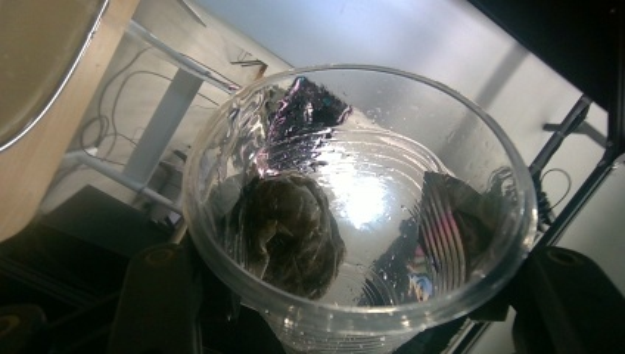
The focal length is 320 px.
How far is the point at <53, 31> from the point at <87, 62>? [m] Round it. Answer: 0.28 meters.
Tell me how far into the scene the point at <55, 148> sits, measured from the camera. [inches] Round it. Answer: 15 inches.
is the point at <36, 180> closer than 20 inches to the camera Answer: Yes.
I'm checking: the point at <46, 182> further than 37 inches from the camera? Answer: No.
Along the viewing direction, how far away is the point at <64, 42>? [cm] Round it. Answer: 12 centimeters.
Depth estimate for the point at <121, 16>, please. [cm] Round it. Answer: 36 centimeters.
